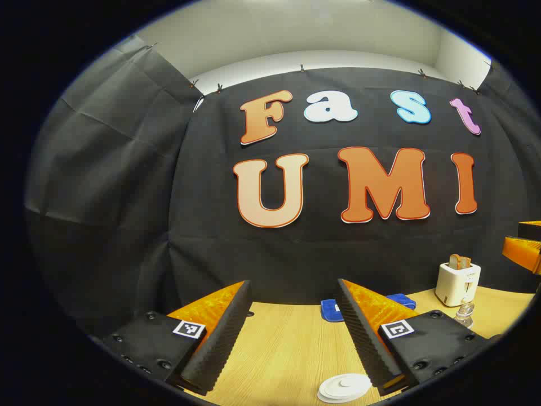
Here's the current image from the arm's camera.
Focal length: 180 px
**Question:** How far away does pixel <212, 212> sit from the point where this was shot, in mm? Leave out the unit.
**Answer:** 760

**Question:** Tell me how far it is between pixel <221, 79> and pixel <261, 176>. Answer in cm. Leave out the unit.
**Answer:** 86.2

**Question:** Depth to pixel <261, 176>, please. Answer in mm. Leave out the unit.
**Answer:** 732

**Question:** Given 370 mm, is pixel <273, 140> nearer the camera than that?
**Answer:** No

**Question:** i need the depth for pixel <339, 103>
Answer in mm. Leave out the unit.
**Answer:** 657

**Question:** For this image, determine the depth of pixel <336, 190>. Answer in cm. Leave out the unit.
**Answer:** 63.4

